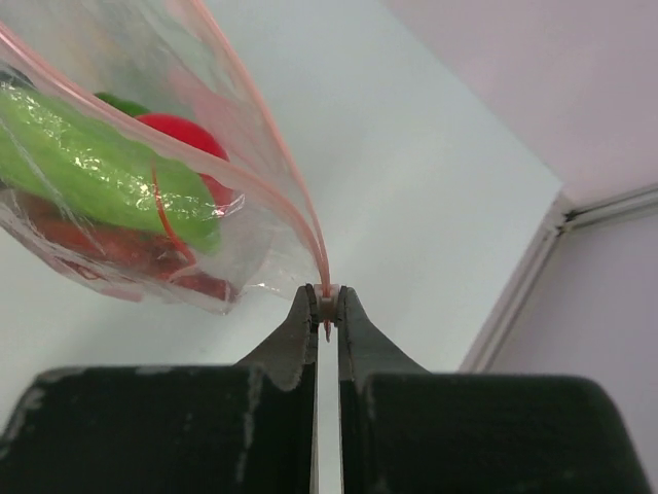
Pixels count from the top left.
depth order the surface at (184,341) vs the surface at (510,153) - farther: surface at (510,153)
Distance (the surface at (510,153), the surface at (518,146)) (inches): 1
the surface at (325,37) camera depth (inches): 22
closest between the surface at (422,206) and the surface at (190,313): surface at (190,313)
